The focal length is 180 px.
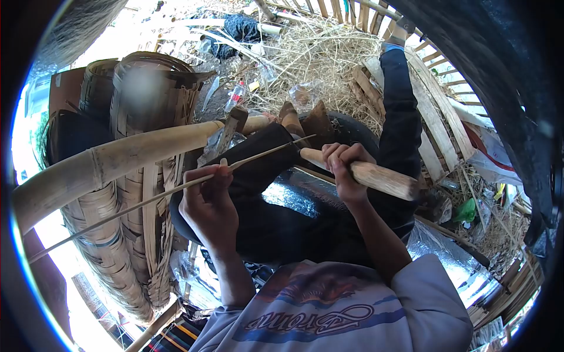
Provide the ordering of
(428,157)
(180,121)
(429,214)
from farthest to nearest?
(429,214), (428,157), (180,121)

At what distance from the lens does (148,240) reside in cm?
54.1

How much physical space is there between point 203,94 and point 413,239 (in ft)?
4.99

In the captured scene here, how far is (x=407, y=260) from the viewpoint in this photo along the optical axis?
282 mm

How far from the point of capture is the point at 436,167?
0.56 m

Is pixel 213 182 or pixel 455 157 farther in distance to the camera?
pixel 455 157

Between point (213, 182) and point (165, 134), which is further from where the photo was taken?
point (165, 134)

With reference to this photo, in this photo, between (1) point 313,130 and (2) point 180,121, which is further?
(1) point 313,130

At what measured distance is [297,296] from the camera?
23.6 centimetres

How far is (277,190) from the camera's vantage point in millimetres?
591

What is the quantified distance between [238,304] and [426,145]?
807mm

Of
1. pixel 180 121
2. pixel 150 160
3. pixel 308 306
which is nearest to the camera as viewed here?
pixel 308 306

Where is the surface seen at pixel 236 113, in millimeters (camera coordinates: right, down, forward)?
(-164, -186, 529)

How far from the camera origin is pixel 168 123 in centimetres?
43.1

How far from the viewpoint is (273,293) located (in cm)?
26.8

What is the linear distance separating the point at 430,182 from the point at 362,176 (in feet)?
1.93

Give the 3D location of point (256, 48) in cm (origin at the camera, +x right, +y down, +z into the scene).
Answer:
(-21.7, -83.6, 98.7)

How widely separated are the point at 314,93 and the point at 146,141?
80.7 centimetres

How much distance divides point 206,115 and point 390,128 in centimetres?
119.4

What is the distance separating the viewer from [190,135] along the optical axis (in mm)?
435

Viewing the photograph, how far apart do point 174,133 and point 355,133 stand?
0.60m

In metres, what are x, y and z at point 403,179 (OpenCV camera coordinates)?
(0.136, 0.008, 0.183)

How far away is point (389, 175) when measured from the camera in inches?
7.85
